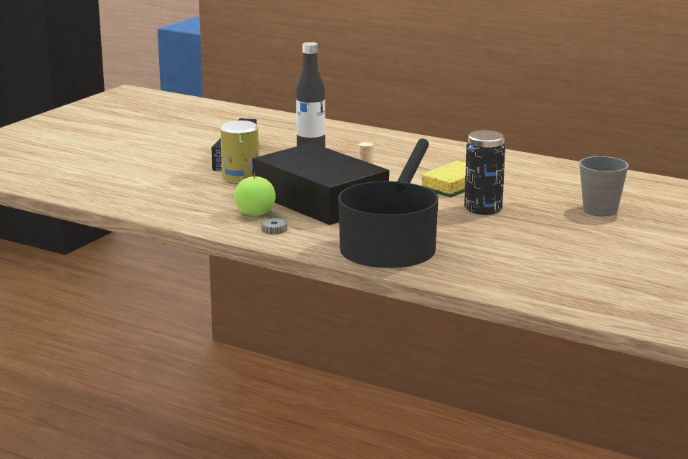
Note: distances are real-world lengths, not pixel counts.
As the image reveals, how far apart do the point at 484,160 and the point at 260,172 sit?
16.85 inches

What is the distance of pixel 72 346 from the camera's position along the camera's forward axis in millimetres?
3858

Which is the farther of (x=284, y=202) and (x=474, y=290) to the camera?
(x=284, y=202)

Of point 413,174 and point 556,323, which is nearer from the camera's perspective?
point 556,323

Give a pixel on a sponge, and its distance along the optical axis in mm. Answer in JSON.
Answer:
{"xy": [446, 179], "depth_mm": 2533}

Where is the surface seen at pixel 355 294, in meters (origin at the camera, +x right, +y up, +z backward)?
(0.030, -0.175, -3.568)

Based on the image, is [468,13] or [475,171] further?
[468,13]

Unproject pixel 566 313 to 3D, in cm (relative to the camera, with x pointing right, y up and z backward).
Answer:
(34.3, -13.0, -204.3)

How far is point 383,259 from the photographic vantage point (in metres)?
2.21

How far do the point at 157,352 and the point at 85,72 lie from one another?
1111mm

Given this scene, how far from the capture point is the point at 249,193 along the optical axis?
2.40 meters

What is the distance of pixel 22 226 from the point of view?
14.979 ft

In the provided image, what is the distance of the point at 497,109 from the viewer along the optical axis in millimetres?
3173

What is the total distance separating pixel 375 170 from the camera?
2.46 m

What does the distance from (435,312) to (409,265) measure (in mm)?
1251

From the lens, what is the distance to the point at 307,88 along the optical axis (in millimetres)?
2722

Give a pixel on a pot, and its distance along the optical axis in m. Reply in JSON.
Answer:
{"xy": [389, 231], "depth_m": 2.186}

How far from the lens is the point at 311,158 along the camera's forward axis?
2.52 metres

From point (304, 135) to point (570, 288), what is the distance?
0.82m
